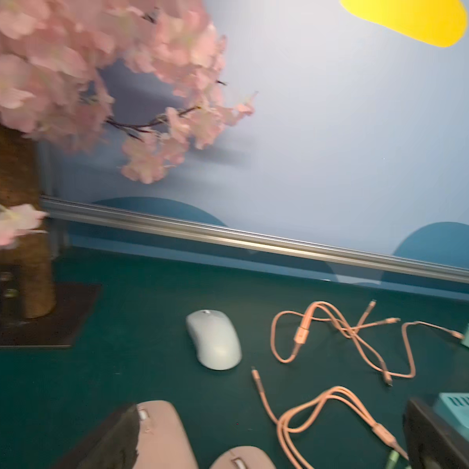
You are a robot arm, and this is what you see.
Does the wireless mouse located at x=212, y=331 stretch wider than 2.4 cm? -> yes
